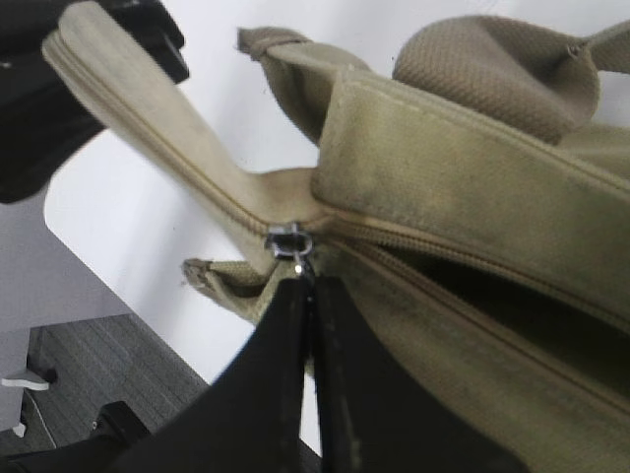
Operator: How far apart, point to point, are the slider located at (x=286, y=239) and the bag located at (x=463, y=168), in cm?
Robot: Roughly 4.5 centimeters.
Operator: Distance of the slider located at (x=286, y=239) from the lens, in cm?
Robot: I'd estimate 11.4 centimeters.
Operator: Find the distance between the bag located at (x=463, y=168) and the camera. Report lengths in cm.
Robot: Depth: 11.5 centimeters.
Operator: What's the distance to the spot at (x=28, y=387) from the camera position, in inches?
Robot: It's roughly 90.7 inches from the lens.
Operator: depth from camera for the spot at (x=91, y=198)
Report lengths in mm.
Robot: I'd say 560 millimeters.
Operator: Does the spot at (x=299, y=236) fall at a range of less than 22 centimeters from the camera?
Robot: yes
